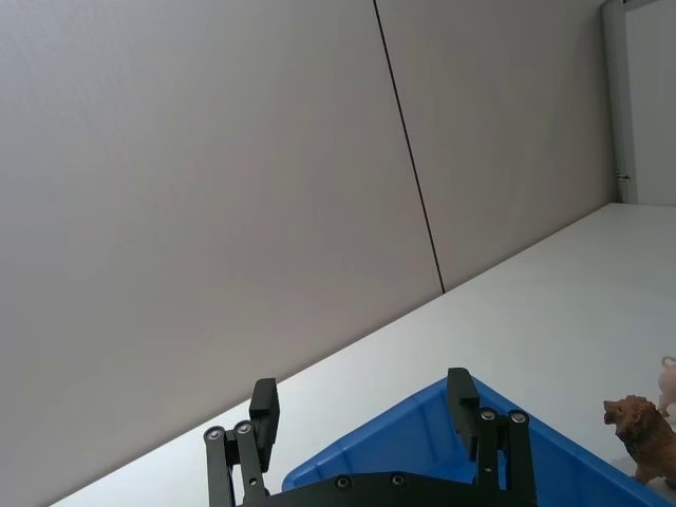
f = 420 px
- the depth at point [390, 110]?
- 56.0 cm
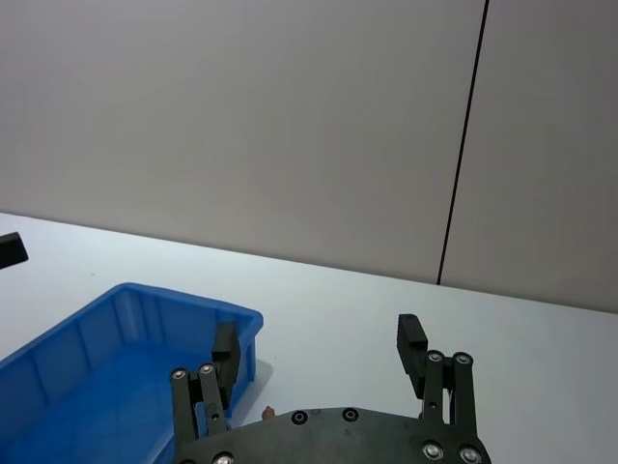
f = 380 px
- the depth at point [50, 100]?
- 63.0 cm
